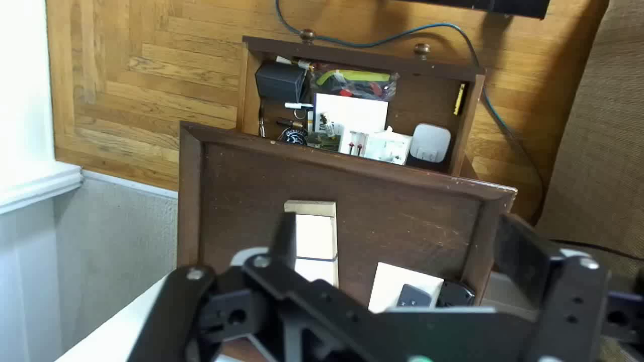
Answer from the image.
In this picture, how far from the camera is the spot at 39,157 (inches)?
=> 59.9
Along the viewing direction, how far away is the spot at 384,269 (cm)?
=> 59.3
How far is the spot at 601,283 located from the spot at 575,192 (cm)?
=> 97.0
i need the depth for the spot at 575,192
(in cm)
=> 90.9
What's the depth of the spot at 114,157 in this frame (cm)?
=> 148.7
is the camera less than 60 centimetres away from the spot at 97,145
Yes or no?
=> no
